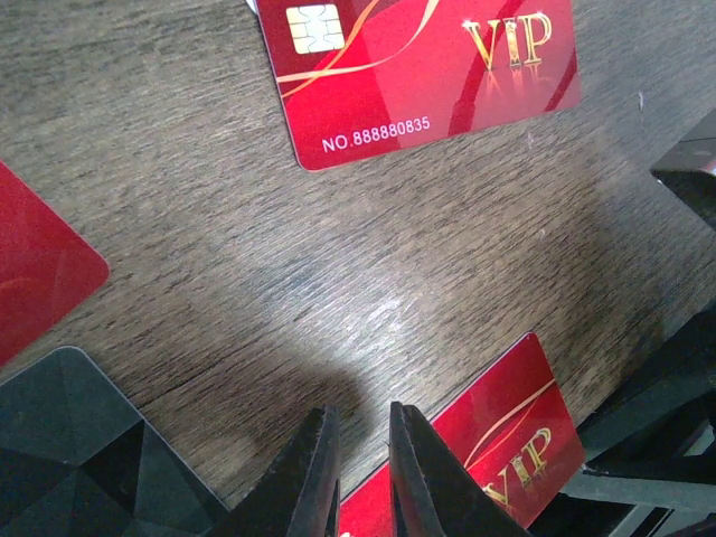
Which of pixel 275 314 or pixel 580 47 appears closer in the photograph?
pixel 275 314

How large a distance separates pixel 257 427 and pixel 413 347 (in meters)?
0.040

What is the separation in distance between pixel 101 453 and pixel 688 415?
19.6 centimetres

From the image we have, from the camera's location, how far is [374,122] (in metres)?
0.094

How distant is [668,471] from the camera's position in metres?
0.146

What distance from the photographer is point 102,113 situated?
7.2 centimetres

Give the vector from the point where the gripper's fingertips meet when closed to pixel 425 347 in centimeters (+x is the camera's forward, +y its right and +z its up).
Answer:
(1.2, 1.5, 1.6)

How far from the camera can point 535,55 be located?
0.112 metres

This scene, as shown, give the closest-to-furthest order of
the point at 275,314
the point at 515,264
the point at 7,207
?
the point at 7,207
the point at 275,314
the point at 515,264

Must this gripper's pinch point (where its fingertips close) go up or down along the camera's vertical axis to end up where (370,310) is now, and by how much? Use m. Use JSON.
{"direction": "up", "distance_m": 0.026}

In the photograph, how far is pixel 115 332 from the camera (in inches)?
3.01

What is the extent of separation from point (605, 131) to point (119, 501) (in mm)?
151

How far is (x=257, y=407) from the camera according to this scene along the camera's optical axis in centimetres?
9.0

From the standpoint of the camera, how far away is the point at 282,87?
0.277 ft

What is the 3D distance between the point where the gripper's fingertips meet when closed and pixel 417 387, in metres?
0.019

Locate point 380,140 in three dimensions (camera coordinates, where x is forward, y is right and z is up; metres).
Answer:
(0.094, 0.004, 0.028)

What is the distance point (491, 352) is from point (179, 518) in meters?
0.082

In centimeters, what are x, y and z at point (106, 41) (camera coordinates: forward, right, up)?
(7.1, -4.2, 3.8)

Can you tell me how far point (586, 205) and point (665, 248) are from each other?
0.044 m

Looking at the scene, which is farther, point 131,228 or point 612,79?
point 612,79

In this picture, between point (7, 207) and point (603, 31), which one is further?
point (603, 31)

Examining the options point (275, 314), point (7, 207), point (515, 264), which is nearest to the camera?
point (7, 207)

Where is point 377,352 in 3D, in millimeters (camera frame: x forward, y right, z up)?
(101, 3, -19)

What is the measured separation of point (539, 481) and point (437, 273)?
0.250 ft

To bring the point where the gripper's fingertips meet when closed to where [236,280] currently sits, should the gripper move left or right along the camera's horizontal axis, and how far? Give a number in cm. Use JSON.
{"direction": "left", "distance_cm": 2.5}

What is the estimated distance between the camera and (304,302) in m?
0.092

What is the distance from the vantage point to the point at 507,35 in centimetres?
10.7
